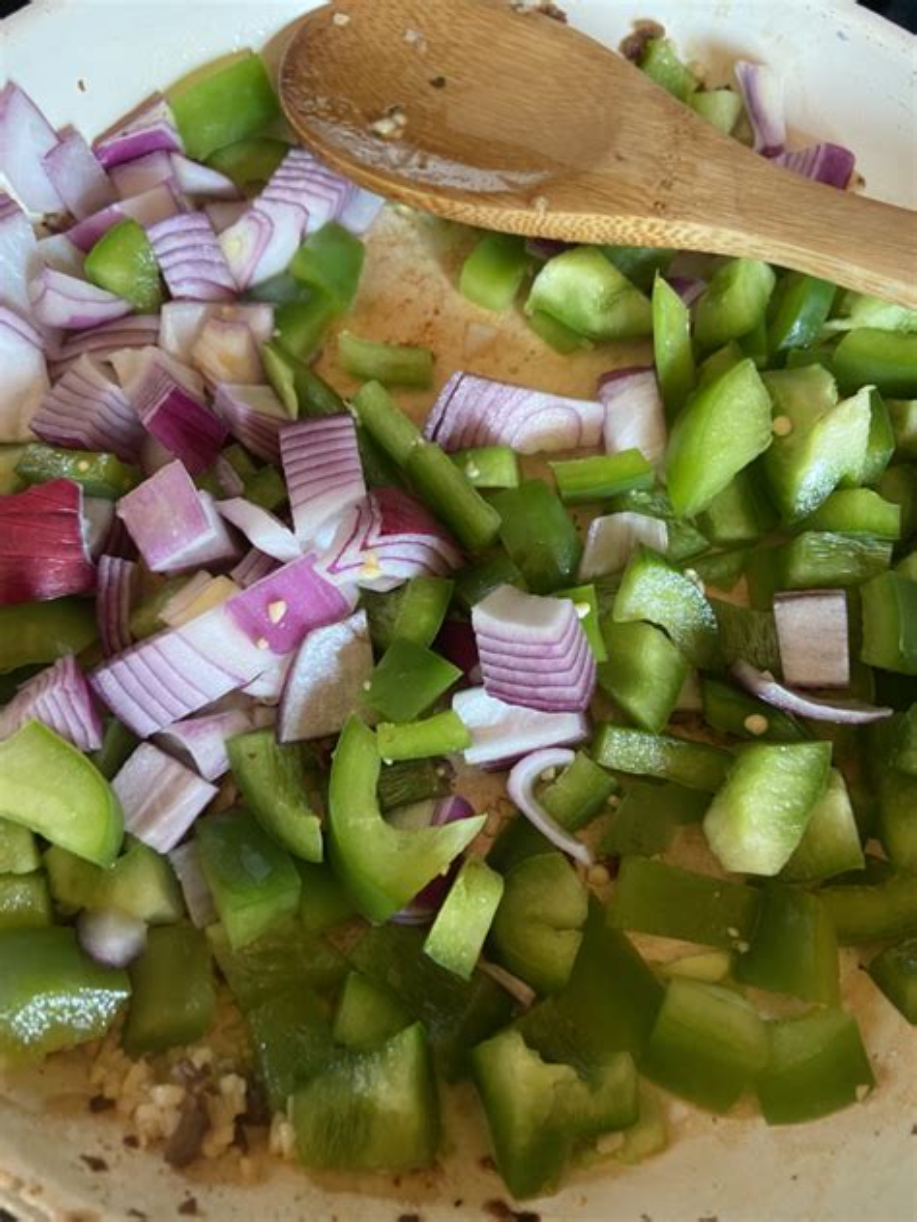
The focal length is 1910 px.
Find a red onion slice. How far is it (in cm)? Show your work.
Position in the image: (511, 416)
Endpoints: (432, 410), (600, 424)
Apparent size = √((600 - 432)² + (424 - 410)²) = 169 px
Real size ≈ 3.2 cm
Depth = focal length · real size / apparent size = 1910 · 3.2 / 169 = 36.2 cm
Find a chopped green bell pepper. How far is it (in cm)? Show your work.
Position in the image: (277, 789)
Endpoints: (246, 733), (316, 861)
Apparent size = √((316 - 246)² + (861 - 733)²) = 146 px
Real size ≈ 2.5 cm
Depth = focal length · real size / apparent size = 1910 · 2.5 / 146 = 32.7 cm
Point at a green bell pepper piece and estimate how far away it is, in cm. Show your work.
Position in the image: (380, 843)
Endpoints: (341, 733), (411, 898)
Apparent size = √((411 - 341)² + (898 - 733)²) = 179 px
Real size ≈ 3.0 cm
Depth = focal length · real size / apparent size = 1910 · 3.0 / 179 = 32.0 cm
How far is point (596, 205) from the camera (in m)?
0.367
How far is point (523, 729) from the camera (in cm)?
33.5
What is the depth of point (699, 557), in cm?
36.2
